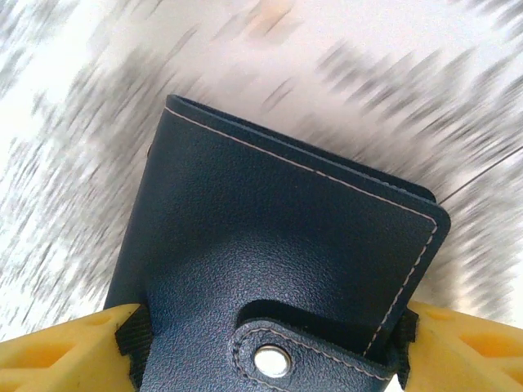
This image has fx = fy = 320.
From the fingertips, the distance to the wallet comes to 1.2 inches.
